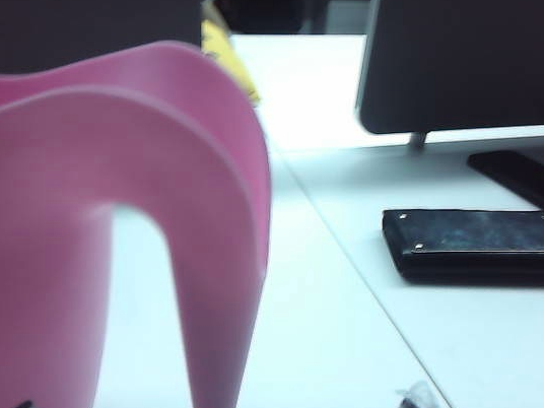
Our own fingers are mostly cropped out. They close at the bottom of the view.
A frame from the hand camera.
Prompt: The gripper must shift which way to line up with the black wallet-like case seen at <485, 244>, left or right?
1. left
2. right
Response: 2. right

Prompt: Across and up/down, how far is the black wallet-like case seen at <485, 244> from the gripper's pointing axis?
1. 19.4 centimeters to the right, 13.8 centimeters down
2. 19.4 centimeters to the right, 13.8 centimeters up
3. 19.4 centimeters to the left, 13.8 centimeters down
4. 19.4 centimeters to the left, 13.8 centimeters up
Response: 1. 19.4 centimeters to the right, 13.8 centimeters down

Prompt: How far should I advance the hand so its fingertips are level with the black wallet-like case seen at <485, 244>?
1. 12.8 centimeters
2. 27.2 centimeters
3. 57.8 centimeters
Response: 2. 27.2 centimeters

